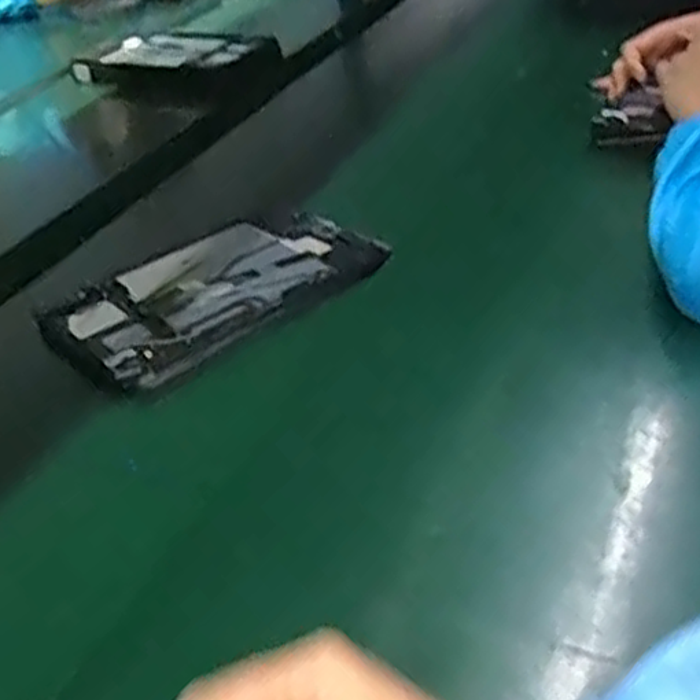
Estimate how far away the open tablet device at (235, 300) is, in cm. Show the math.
Endpoints: (68, 364), (363, 234)
Real span ~ 25.6 cm
Span in the image = sqrt((363 - 68)**2 + (364 - 234)**2) = 322 px
Focal length ~ 920 px
Distance = focal length * real span / span in the image = 920 * 25.6 / 322 = 73.1 cm
